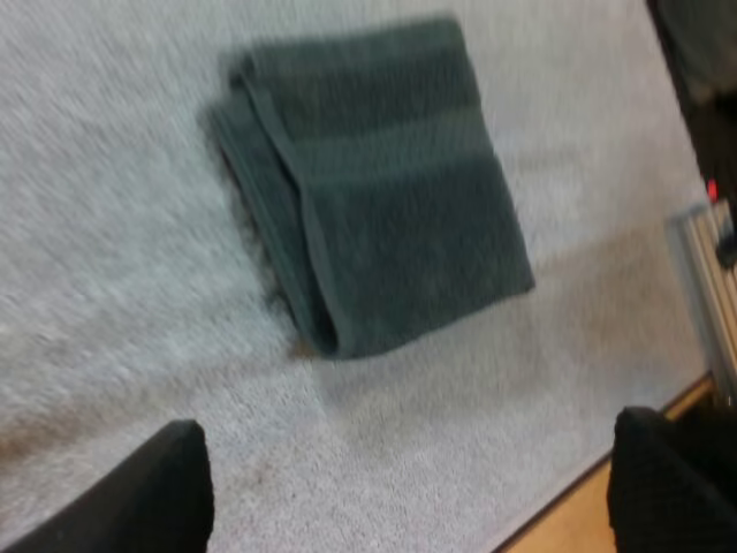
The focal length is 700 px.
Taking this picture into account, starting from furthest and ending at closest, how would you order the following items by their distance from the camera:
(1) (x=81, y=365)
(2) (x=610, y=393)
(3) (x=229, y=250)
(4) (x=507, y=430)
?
(2) (x=610, y=393), (4) (x=507, y=430), (3) (x=229, y=250), (1) (x=81, y=365)

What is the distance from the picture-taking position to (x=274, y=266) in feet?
1.00

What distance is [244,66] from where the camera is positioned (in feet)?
1.04

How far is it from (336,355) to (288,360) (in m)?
0.02

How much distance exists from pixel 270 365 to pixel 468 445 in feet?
0.41

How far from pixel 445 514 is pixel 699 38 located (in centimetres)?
95.3

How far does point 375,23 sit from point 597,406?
0.874 feet

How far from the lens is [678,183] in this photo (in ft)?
1.86

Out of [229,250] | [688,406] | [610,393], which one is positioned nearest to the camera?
[229,250]

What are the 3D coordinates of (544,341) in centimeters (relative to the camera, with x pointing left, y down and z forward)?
(-9.6, 3.1, 42.2)

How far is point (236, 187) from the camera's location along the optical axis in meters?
0.30

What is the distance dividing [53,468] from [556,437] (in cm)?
27.9

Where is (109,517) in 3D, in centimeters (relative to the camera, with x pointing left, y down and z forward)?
(2.8, 2.3, 7.1)

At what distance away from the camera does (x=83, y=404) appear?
24.7 centimetres

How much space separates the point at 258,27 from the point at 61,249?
14.4cm

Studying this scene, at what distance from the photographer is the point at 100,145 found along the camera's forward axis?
27.0 cm

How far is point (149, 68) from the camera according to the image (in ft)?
0.95

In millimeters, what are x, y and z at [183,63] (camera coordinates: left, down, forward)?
(85, -96, 300)

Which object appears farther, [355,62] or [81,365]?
[355,62]

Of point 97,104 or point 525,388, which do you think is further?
point 525,388

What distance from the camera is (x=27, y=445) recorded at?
233 mm

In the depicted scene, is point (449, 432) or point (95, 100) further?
point (449, 432)

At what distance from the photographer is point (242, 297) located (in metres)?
0.29
